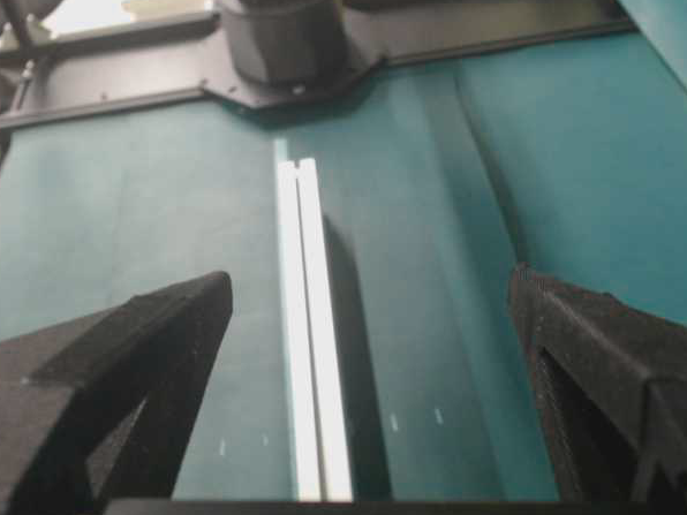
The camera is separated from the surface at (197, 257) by 61.3 cm.
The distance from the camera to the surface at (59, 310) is 58.4 cm.
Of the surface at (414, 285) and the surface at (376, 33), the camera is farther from the surface at (376, 33).
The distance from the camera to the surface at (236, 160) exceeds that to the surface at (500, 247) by 10.5 cm.
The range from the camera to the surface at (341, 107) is 74.3 cm.
